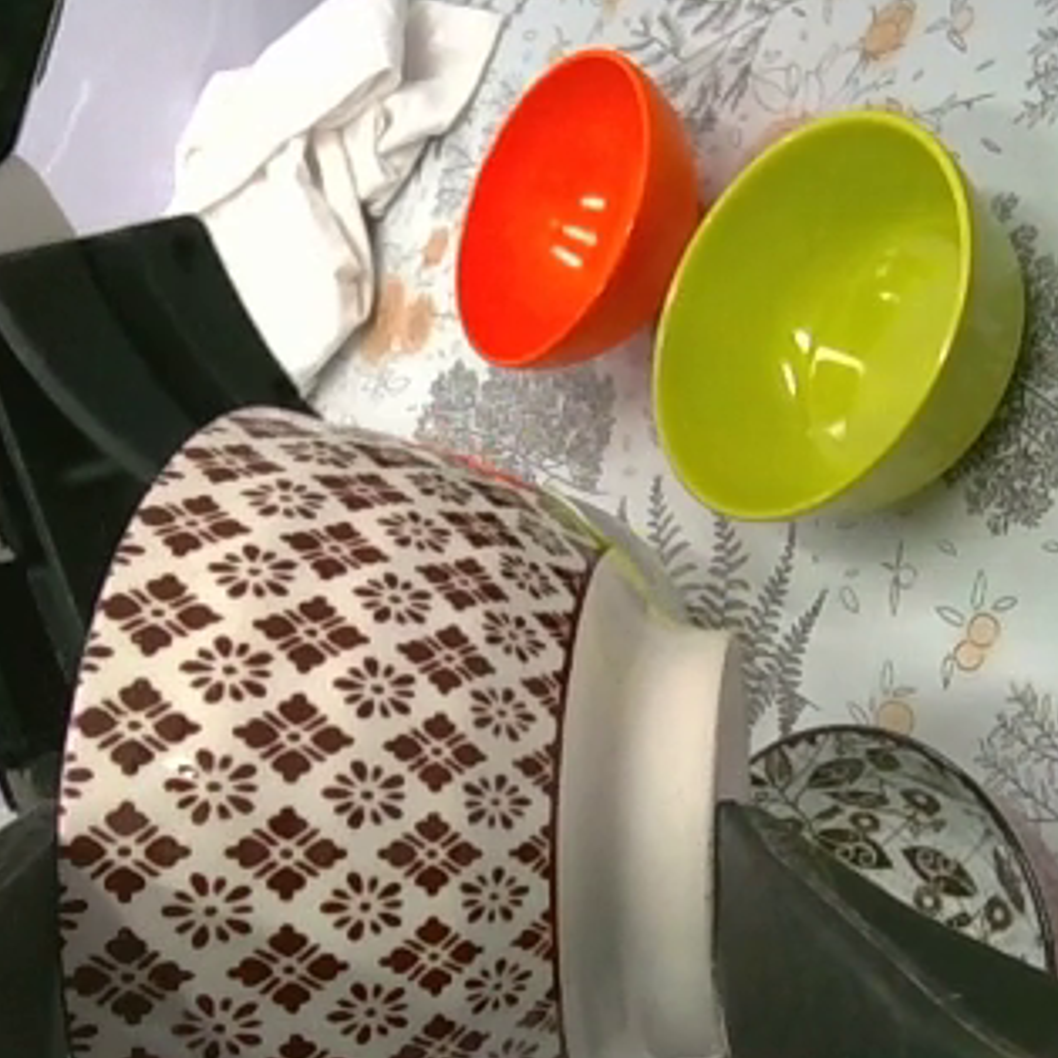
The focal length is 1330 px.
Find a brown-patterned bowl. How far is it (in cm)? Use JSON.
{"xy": [328, 651], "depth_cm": 13.8}
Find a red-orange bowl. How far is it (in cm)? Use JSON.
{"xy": [584, 213], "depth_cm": 48.9}
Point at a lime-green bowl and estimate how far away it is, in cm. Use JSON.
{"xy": [837, 348], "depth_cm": 40.1}
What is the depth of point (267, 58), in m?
0.721
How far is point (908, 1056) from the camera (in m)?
0.085
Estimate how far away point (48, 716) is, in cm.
24.0
